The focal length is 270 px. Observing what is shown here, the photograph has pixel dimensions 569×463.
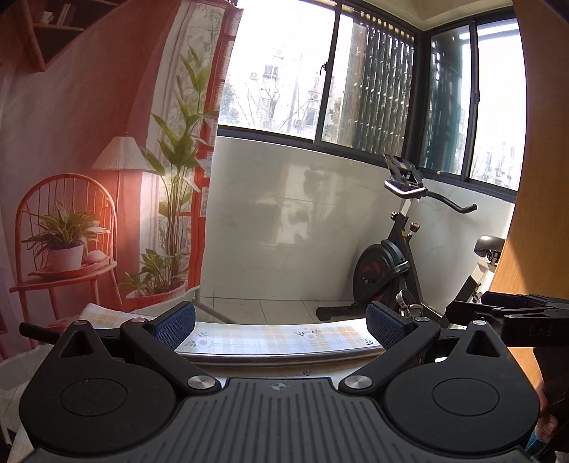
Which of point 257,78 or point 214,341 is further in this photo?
point 257,78

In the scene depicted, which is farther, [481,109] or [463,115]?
[463,115]

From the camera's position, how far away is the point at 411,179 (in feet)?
4.363

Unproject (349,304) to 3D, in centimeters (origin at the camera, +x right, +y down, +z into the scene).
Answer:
(49.7, 45.6, 182.9)

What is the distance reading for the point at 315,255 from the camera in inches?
67.84

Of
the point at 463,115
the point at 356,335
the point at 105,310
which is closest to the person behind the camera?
the point at 105,310

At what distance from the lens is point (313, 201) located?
160.6 cm

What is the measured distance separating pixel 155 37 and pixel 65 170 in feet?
1.928

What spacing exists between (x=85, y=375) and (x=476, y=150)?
1.798m

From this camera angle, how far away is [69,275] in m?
0.716

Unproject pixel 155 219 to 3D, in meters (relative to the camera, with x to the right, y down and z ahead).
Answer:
(-0.517, -0.087, 1.022)

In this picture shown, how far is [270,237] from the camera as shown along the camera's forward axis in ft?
5.286

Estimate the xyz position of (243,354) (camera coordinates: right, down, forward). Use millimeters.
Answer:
(-74, 231, 504)

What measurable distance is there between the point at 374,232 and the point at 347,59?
1.252m

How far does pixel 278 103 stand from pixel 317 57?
433 millimetres

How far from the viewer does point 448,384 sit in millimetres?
49

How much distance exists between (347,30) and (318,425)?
212.4 centimetres

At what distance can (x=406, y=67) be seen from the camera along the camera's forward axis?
5.277 feet

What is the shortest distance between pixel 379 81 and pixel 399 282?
145.3cm

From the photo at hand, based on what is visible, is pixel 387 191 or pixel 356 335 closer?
pixel 356 335

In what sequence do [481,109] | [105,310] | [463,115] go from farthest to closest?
[463,115] → [481,109] → [105,310]

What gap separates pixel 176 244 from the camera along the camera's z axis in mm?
1155

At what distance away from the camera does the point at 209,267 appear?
156.3 centimetres
